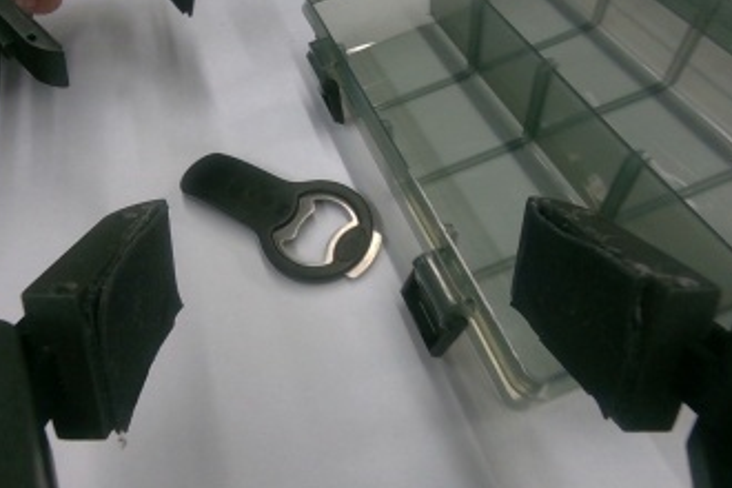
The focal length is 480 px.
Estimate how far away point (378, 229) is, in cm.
19.7
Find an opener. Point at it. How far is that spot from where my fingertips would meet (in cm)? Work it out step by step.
Where the fingertips would meet: pixel (347, 267), depth ≈ 11.2 cm
Opener: pixel (269, 202), depth ≈ 20.3 cm
Ahead = object depth - fingertip depth = 20.3 - 11.2 = 9.1 cm
Right of the fingertips ≈ -2.6 cm
Down from the fingertips ≈ -2.2 cm
Total distance = √(ahead² + right² + down²) = √(9.1² + (-2.6)² + (-2.2)²) = 9.7 cm
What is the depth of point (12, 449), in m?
0.05
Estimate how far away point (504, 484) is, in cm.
14.3
